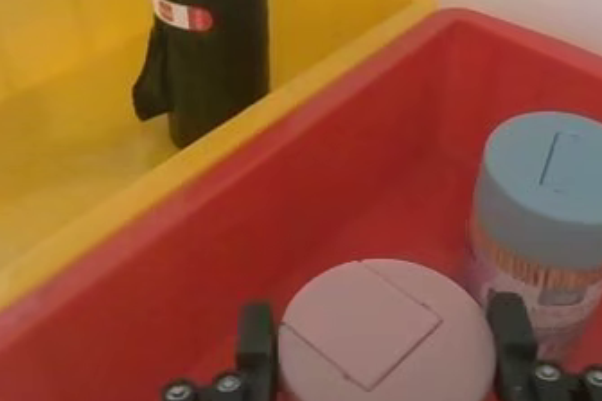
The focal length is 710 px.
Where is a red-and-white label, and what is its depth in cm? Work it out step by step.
Location: (185, 18)
Edge pixels: (153, 6), (213, 26)
Size in the image = √((213 - 153)² + (26 - 6)²) = 63 px
Physical size ≈ 2.5 cm
Distance from the camera = focal length · physical size / size in the image = 710 · 2.5 / 63 = 28.2 cm
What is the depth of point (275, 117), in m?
0.235
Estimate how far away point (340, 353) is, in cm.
16.3
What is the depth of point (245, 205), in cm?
22.4
